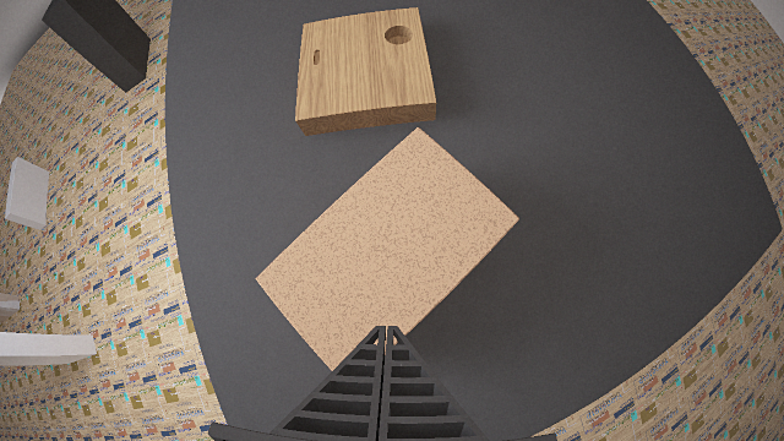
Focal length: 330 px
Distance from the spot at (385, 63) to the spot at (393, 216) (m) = 0.182
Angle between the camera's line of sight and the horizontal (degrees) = 75
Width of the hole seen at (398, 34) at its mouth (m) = 0.030
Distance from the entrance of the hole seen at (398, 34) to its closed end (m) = 0.016
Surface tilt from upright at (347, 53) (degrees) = 90
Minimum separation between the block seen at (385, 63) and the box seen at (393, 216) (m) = 0.059
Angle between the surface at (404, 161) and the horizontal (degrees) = 0
